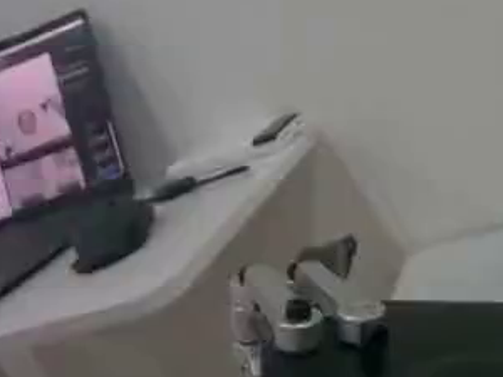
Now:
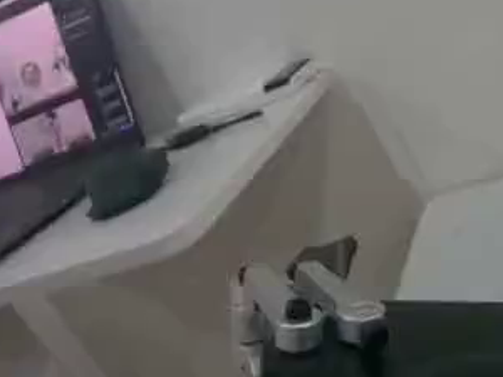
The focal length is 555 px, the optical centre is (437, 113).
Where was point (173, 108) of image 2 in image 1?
[163, 159]
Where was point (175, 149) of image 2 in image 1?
[162, 202]
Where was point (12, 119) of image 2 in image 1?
[4, 165]
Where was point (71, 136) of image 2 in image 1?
[61, 184]
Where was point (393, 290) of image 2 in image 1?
hidden
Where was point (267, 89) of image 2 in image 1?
[255, 143]
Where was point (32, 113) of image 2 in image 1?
[25, 159]
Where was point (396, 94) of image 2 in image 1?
[381, 151]
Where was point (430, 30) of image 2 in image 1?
[415, 91]
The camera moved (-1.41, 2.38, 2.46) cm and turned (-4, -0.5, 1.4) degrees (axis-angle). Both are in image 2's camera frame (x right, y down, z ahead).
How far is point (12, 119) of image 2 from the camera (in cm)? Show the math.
Same point in image 1: (4, 165)
Lens distortion: too large to triangulate
Depth ≈ 72.6 cm
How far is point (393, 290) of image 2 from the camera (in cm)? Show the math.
Same point in image 1: hidden, so can't triangulate
Depth ≈ 80.3 cm
